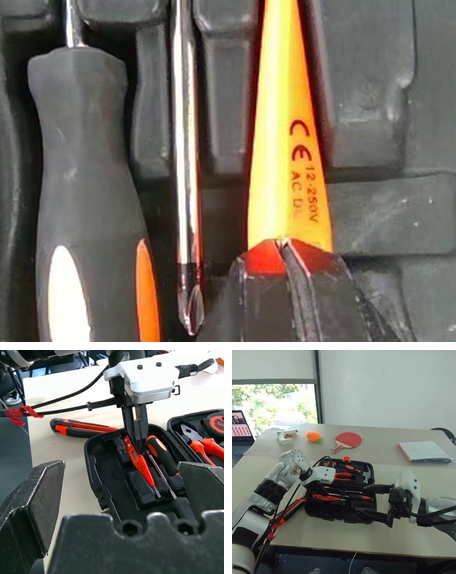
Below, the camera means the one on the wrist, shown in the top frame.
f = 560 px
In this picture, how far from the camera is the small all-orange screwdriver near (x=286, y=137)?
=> Roughly 10.8 centimeters.
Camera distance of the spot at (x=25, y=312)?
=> Roughly 10.9 centimeters.
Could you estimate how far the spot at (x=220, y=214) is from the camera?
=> Roughly 11.7 centimeters.
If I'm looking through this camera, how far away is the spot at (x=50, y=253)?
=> Roughly 10.6 centimeters.
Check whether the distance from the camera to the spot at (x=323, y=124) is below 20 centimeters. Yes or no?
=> Yes.
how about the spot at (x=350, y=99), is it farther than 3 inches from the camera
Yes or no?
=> Yes.
